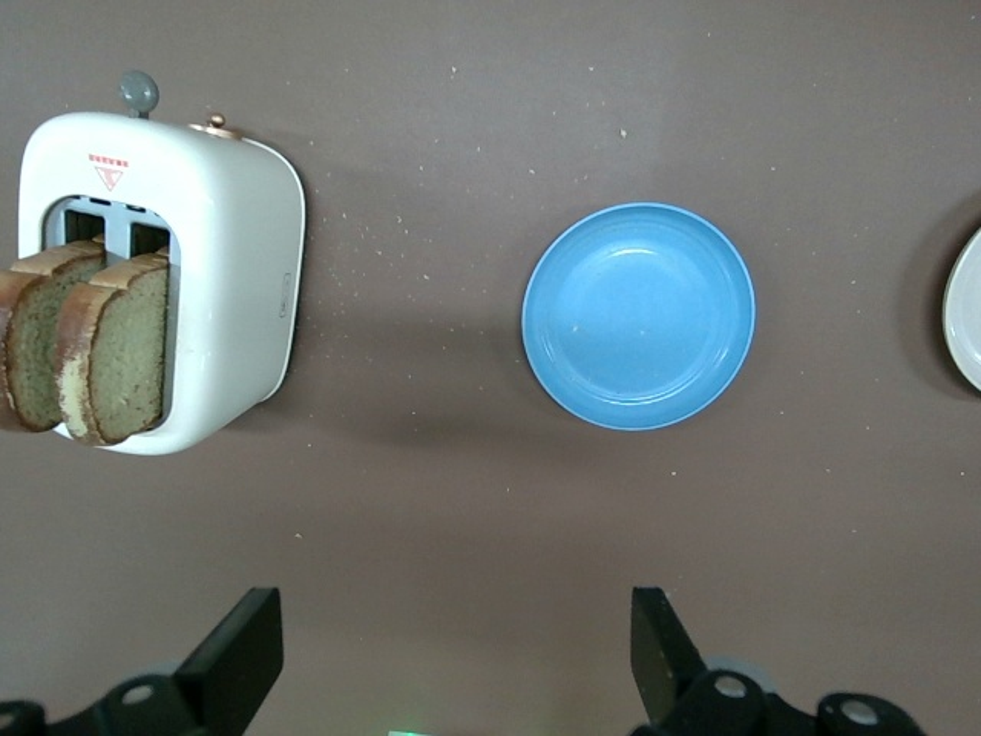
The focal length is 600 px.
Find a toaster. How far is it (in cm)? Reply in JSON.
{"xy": [141, 183], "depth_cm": 35.9}
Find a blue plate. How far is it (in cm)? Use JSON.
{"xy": [638, 318], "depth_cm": 52.6}
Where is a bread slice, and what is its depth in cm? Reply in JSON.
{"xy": [36, 284], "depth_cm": 32.6}
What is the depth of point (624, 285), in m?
0.519
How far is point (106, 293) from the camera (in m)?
0.323
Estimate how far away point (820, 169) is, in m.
0.496
